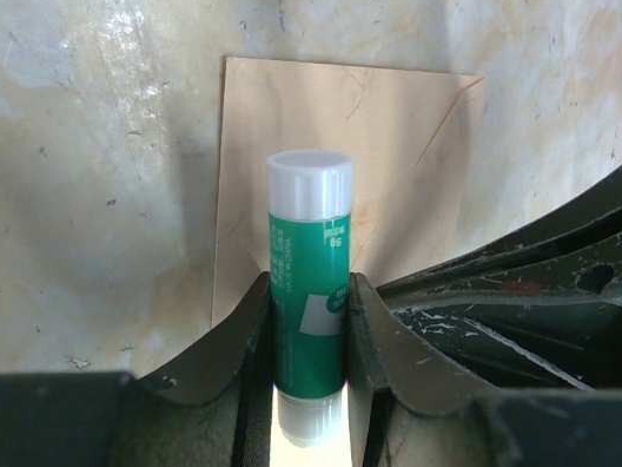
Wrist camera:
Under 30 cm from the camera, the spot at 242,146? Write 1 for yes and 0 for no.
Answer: 1
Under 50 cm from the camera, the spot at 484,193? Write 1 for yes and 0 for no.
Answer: 1
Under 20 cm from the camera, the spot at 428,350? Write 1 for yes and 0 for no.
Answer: 1
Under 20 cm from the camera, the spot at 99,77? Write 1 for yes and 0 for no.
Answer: 1
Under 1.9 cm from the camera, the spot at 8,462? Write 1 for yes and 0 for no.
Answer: 0
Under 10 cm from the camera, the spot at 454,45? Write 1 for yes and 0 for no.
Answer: 0
